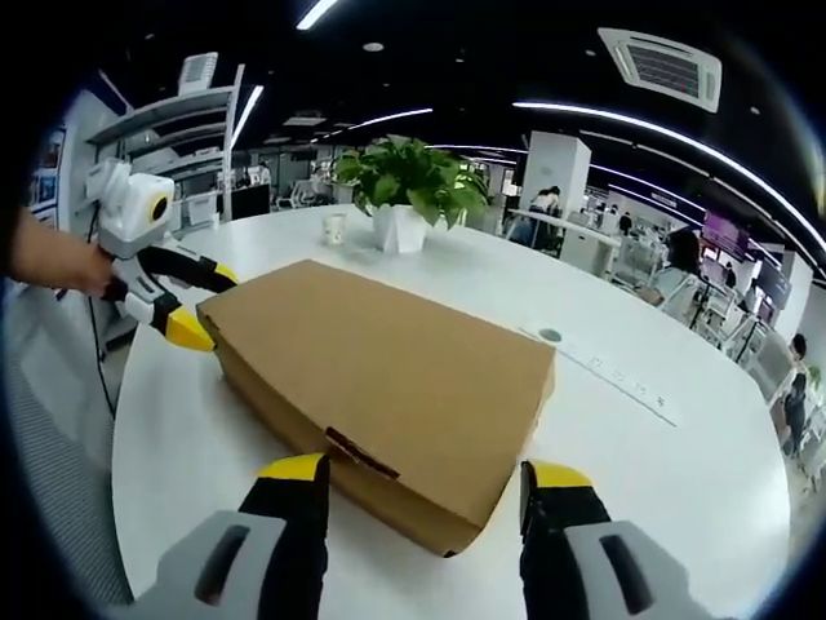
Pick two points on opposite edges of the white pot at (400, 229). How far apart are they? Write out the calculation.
True size: about 13.4 cm
Opposite edges: (374, 229), (426, 229)
Size in the image = 426 - 374 = 52 px
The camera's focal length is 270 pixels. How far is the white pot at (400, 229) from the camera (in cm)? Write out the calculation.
Distance from the camera = focal length * true size / size in the image = 270 * 13.4 / 52 = 69.6 cm
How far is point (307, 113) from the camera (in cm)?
392.7
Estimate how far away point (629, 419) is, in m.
0.251
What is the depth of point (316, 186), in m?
4.461
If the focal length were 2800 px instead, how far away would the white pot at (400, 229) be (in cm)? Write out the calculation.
Distance from the camera = focal length * true size / size in the image = 2800 * 13.4 / 52 = 721.5 cm
